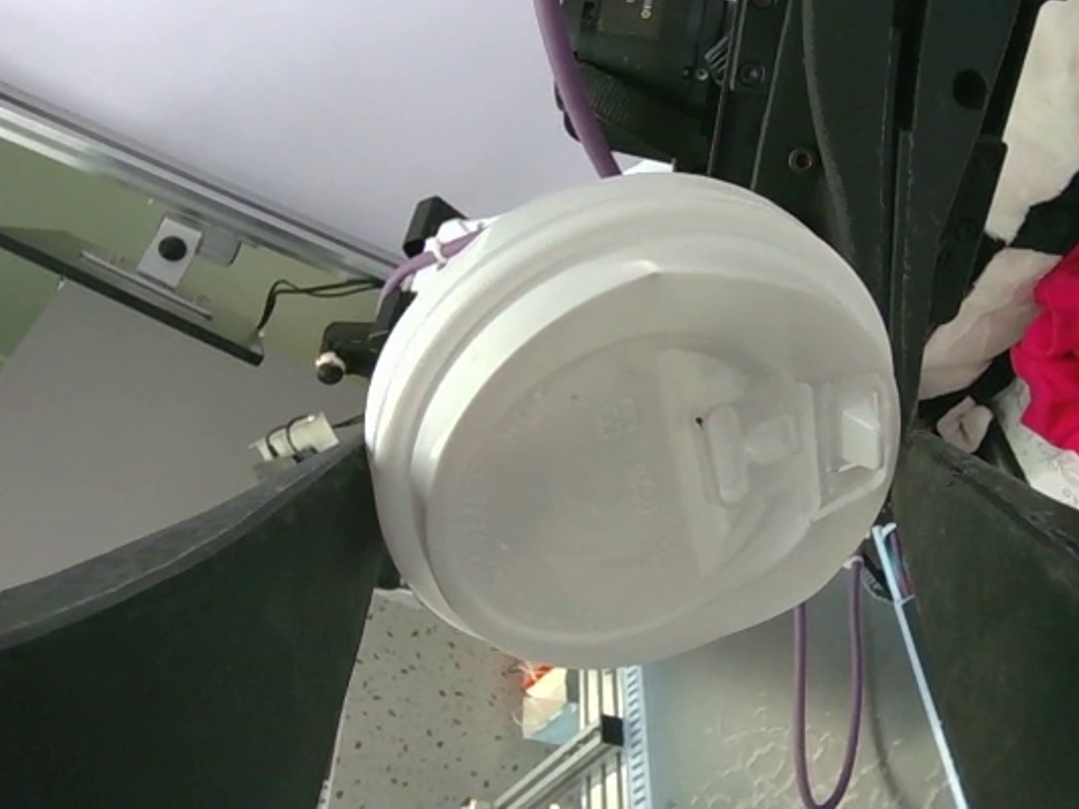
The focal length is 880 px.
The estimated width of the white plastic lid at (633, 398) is eight centimetres.
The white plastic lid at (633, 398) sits thirteen centimetres from the camera.
